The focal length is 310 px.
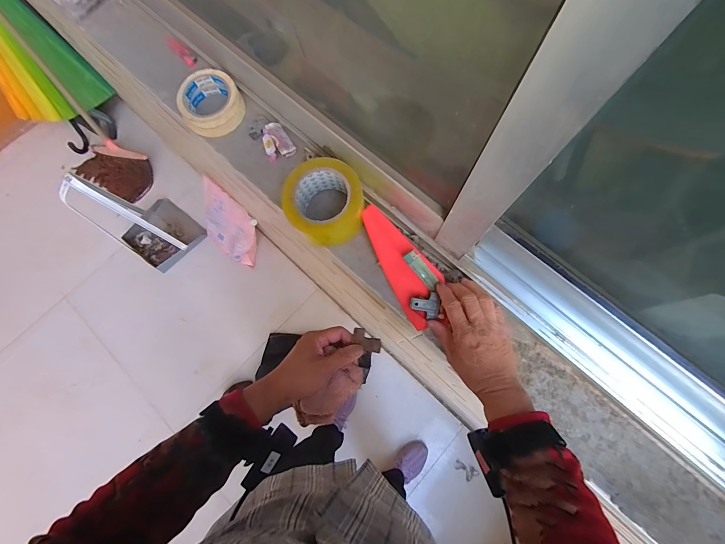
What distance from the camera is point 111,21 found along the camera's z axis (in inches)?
25.70

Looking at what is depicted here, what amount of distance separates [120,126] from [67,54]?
17.83 inches

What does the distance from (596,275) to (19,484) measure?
7.934 ft

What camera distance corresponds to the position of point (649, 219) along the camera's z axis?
397mm

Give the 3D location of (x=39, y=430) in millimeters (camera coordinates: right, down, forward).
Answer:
(-1575, 774, 1509)

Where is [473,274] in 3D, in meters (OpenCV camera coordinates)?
(0.155, 0.003, 0.434)

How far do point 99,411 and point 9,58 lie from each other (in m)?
1.624

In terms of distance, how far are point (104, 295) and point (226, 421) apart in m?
1.684

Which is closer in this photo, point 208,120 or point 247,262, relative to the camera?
point 208,120

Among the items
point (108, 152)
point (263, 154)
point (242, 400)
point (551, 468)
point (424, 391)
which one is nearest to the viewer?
point (551, 468)

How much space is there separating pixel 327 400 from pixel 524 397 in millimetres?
232

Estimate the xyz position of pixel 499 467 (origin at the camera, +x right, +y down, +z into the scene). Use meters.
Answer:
(0.142, 0.202, 0.320)

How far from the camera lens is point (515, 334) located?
0.432 m

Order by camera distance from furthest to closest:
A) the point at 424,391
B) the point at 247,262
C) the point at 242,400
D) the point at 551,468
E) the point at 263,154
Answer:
the point at 247,262 > the point at 424,391 > the point at 263,154 > the point at 242,400 > the point at 551,468

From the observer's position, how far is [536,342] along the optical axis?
1.401 feet

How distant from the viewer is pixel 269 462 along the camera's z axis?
355mm

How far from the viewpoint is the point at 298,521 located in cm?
28.3

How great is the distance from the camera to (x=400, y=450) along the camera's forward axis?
3.895 feet

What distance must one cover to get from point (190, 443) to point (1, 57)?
189.9cm

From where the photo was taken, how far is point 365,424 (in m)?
1.217

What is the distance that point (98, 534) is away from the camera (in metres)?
0.263

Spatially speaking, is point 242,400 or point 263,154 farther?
point 263,154

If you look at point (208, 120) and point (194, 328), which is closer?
point (208, 120)
